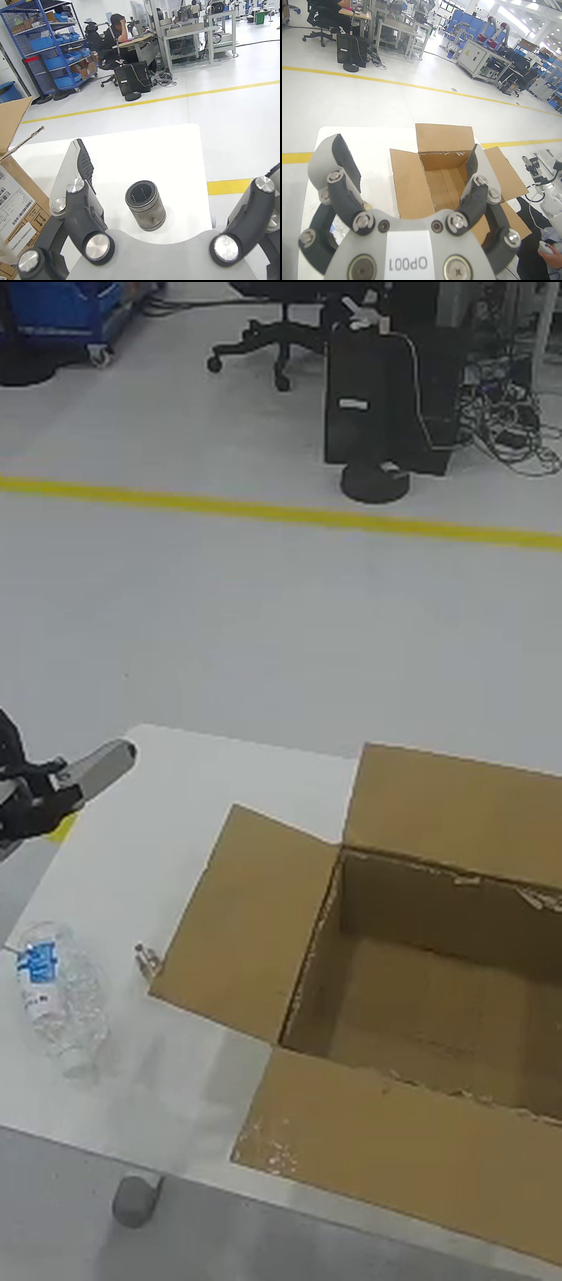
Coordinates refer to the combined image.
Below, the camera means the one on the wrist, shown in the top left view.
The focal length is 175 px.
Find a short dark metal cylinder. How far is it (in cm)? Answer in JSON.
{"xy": [145, 205], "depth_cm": 25.1}
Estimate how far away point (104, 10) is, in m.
5.220
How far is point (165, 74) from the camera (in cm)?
305.9
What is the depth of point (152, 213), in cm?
26.1
